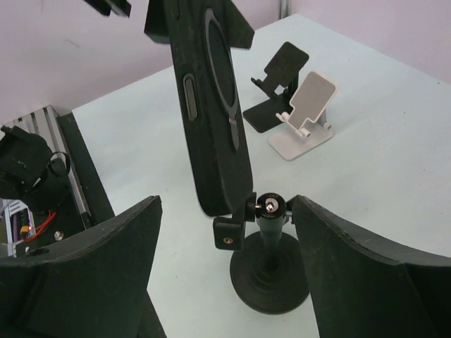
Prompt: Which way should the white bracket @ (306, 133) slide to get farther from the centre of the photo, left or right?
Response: Right.

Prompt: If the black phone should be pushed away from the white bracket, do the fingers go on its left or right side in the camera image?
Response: Right.

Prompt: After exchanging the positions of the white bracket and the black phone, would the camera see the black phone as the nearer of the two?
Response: No.

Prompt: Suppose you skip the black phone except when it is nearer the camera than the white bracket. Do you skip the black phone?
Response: No.

